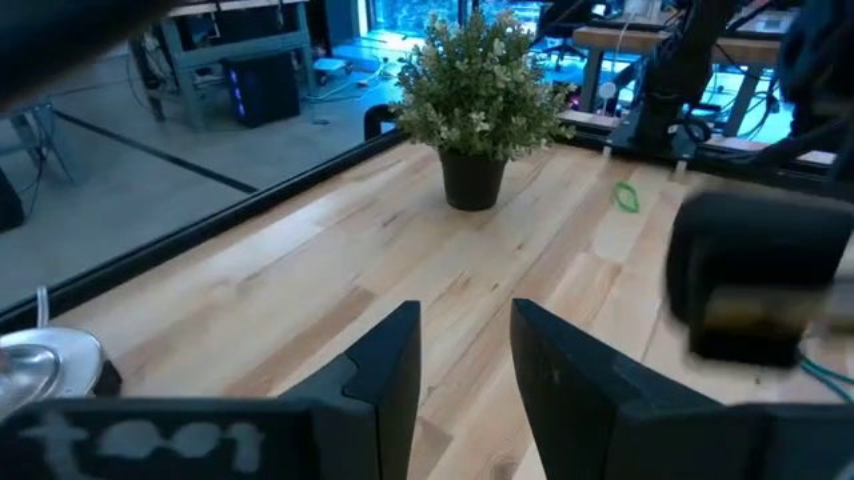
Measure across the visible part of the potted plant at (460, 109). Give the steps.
Actual size ≈ 14.5 cm
Opposite edges: (414, 140), (536, 61)
Size in the image = √((536 − 414)² + (140 − 61)²) = 145 px
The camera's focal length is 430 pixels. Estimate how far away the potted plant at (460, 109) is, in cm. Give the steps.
Depth = focal length × actual size ÷ size in the image = 430 × 14.5 ÷ 145 = 43.0 cm
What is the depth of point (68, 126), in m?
3.35
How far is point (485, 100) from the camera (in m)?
0.43
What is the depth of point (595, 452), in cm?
6.5
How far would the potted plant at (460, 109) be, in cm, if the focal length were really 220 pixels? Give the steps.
Depth = focal length × actual size ÷ size in the image = 220 × 14.5 ÷ 145 = 22.0 cm
